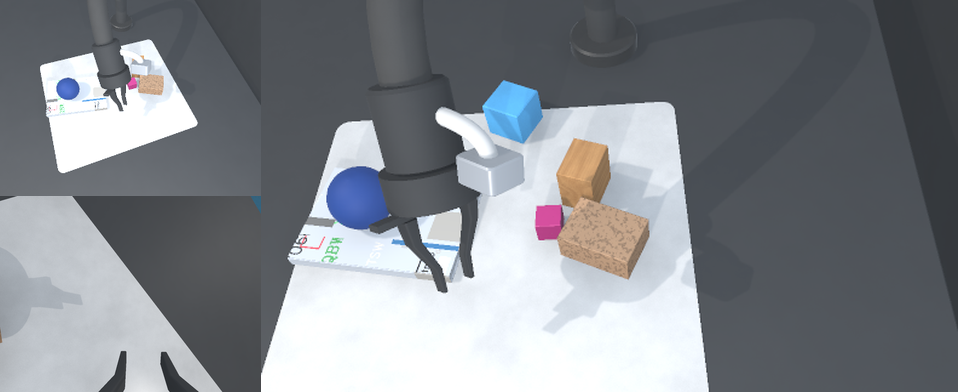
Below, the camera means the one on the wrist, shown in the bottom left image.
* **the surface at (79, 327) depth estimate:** 18 cm
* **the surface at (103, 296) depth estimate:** 20 cm
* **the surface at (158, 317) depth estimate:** 22 cm
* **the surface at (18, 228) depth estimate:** 17 cm
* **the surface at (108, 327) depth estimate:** 19 cm
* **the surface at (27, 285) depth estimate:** 16 cm
